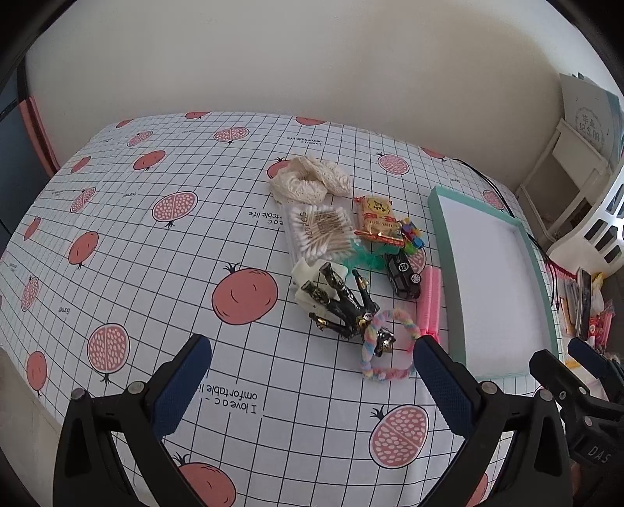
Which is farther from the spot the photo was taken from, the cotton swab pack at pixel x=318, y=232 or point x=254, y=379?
the cotton swab pack at pixel x=318, y=232
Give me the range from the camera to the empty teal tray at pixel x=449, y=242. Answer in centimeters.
27 centimeters
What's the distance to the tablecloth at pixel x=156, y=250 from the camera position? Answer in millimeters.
235 millimeters
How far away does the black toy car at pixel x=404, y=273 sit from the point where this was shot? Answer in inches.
9 inches
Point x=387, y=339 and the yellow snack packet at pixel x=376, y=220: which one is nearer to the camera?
point x=387, y=339
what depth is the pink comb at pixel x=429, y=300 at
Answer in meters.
0.22 meters
